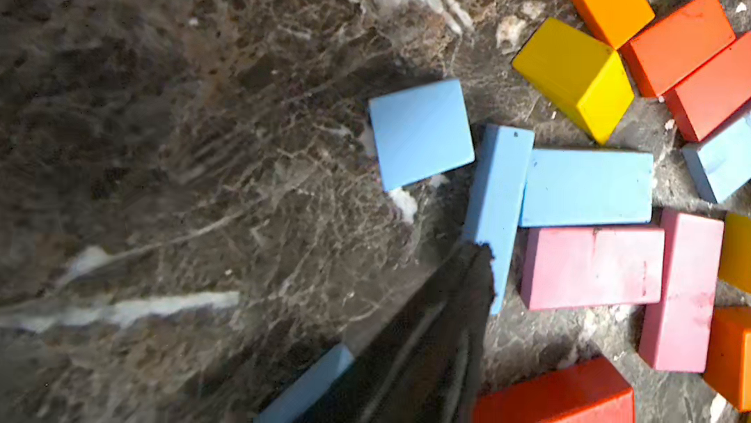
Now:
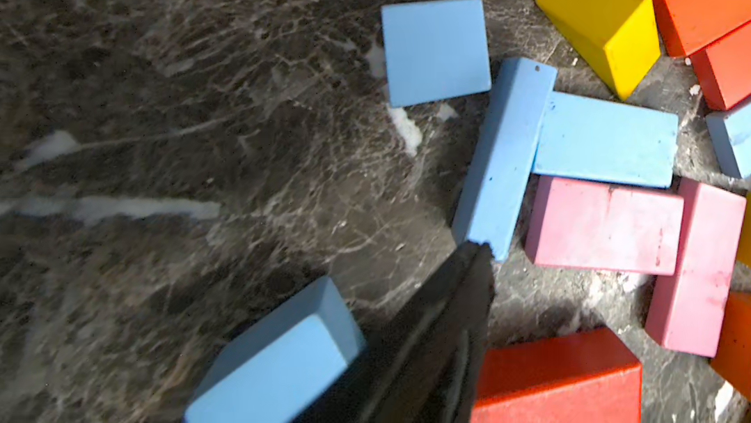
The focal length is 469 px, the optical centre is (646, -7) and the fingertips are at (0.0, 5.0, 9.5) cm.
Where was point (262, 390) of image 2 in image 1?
out of view
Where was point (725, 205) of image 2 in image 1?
[703, 231]
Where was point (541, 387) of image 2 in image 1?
[546, 418]
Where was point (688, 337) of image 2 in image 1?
[677, 357]
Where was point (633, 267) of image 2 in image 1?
[621, 300]
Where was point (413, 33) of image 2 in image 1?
[398, 116]
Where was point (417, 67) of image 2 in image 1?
[402, 144]
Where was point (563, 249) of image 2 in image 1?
[555, 293]
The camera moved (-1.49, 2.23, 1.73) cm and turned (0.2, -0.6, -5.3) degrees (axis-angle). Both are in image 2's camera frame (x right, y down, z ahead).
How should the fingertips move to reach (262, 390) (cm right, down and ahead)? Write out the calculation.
Same point in image 1: out of view, so can't triangulate
Depth by eye ≈ 11.7 cm
Right of the camera ≈ -9.6 cm
Down from the camera ≈ 9.3 cm
Offset = (right, down, depth) - fingertips = (-9.6, 9.3, 11.7) - (0.0, 5.0, 9.5) = (-9.6, 4.3, 2.2) cm
Between the fingers? no
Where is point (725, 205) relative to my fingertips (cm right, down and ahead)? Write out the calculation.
Same point in image 1: (703, 231)
Lens distortion: small
With the camera's turn undone = (703, 231) rotated by (-0.2, 0.6, 5.3) degrees = (686, 238)
Shift in x = 686 - 725 = -39 px
Pixels from centre = 686 - 646 = 40 px
Depth = (focal length * move right - pixels from centre * move ahead) / shift = (469 * (-1.49) - 40 * 1.73) / (-39) = (-698.81 - 69.2) / (-39) = -768.01 / (-39) = 19.7 cm
Right of the camera ≈ 3.3 cm
Down from the camera ≈ 8.4 cm
Offset = (right, down, depth) - fingertips = (3.3, 8.4, 19.7) - (0.0, 5.0, 9.5) = (3.3, 3.4, 10.2) cm
Between the fingers? no
